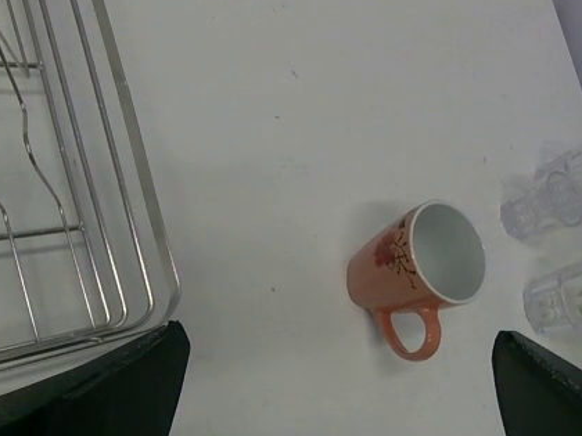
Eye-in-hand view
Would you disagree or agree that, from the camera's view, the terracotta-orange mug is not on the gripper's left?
Agree.
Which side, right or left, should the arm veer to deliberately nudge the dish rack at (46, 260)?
Left.
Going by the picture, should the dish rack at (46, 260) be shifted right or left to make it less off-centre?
Right.
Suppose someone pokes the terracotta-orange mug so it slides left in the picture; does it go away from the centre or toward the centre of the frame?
Toward the centre.
